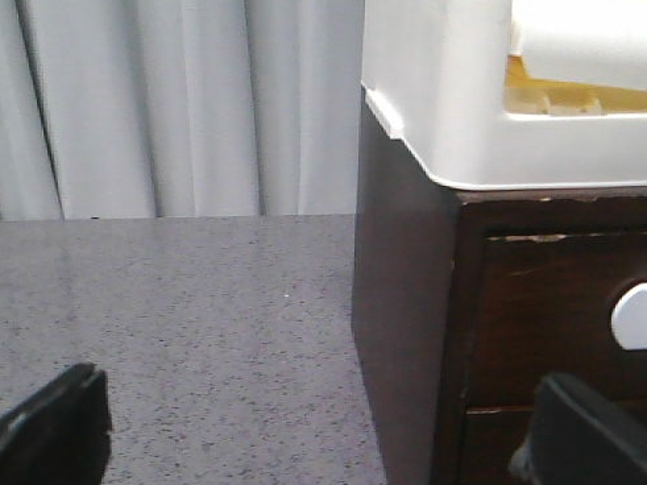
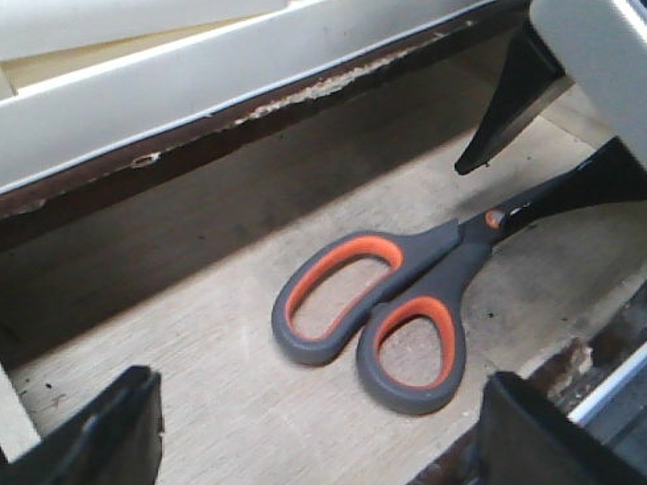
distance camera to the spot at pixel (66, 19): 6.7 in
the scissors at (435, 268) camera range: 10.9 in
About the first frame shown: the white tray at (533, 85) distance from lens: 9.5 in
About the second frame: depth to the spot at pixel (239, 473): 8.7 in
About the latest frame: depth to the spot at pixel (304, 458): 8.9 in
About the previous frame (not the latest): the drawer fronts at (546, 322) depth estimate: 10.3 in
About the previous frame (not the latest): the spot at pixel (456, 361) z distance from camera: 10.5 in
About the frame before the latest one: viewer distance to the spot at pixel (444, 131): 9.8 in
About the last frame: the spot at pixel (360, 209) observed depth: 12.2 in
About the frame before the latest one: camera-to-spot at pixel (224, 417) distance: 17.7 in
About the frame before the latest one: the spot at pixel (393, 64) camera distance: 13.3 in
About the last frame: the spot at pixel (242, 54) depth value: 8.3 in
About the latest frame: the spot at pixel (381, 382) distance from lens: 9.4 in
